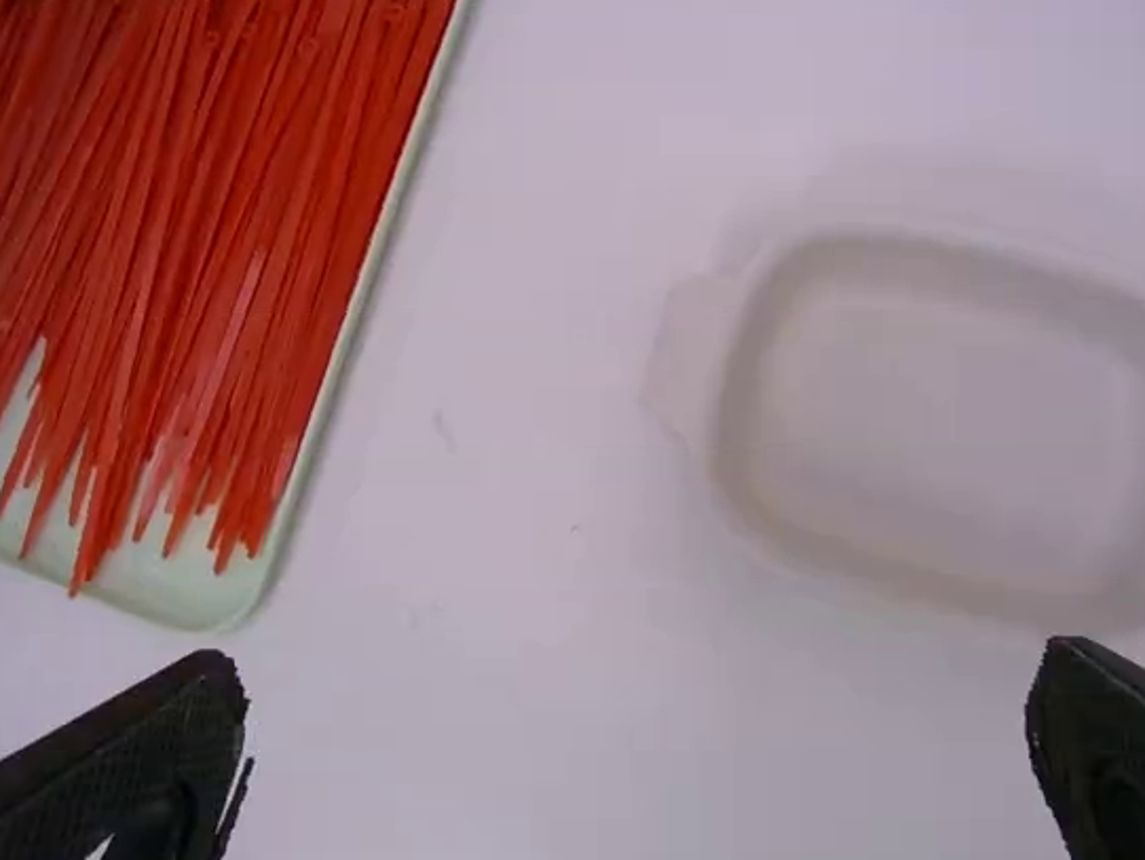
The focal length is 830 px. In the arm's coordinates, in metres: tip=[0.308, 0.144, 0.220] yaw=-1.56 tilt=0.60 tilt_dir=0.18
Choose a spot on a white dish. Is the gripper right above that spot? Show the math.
White dish: pixel (970, 421)
Spot straight below the gripper: (713, 555)
Offset right in the picture ~ 0.106 m
Offset up in the picture ~ 0.053 m
Picture right, in the arm's axes = (cos(yaw), sin(yaw)) = (cos(-1.56), sin(-1.56)) = (0.011, -1.000)
Picture up, in the arm's axes = (-sin(yaw), cos(yaw)) = (1.000, 0.011)
Move = offset right * picture right + offset up * picture up = 0.106 * (0.011, -1.000) + 0.053 * (1.000, 0.011) = (0.054, -0.105) m
Goal = tip + move = (0.308, 0.144) + (0.054, -0.105) = (0.362, 0.039) m
Length of the move = sqrt(0.054**2 + (-0.105)**2) = 0.118 m
Lined up (within 0.02 m)? 0.118 >= 0.02, so no
